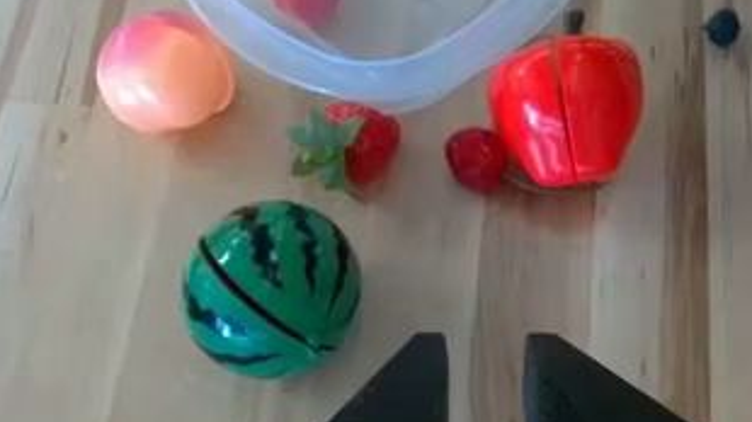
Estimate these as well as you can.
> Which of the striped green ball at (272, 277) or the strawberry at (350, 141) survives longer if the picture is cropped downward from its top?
The striped green ball.
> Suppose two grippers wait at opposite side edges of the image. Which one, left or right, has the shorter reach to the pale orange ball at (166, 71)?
Left.
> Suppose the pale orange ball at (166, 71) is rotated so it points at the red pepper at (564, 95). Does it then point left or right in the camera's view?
Right.
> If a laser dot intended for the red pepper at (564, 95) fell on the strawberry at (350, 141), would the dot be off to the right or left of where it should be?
Left.
